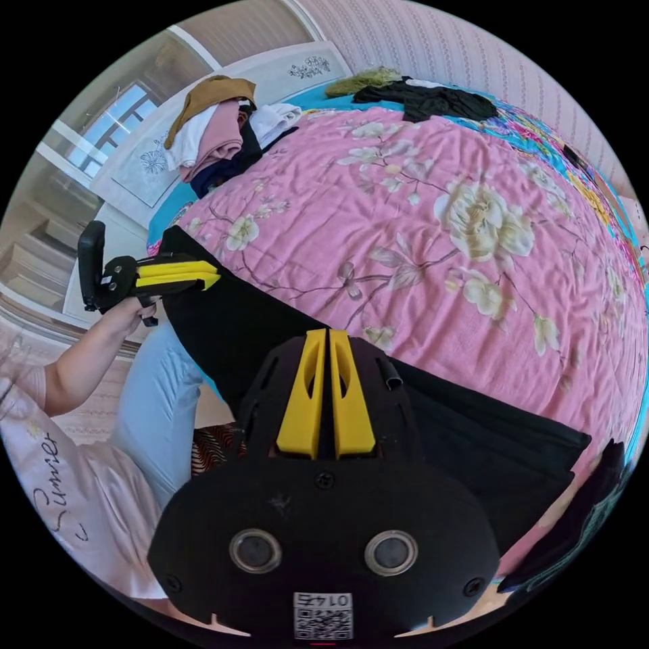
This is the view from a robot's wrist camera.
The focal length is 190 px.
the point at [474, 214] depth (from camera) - 0.187 meters.
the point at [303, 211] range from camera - 0.270 meters.
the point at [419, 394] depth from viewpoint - 0.156 meters.
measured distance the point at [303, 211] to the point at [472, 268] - 0.256 meters.
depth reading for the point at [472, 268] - 0.173 meters.
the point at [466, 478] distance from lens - 0.119 meters.
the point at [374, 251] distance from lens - 0.219 meters.
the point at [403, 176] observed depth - 0.237 meters.
